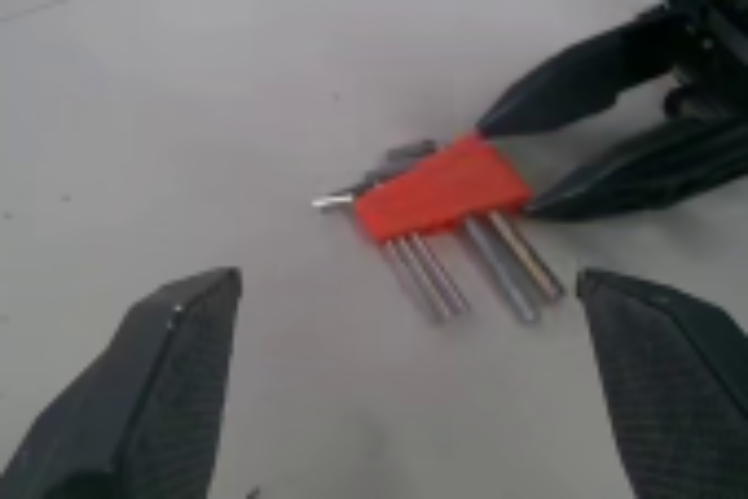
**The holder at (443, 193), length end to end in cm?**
About 5.0 centimeters.

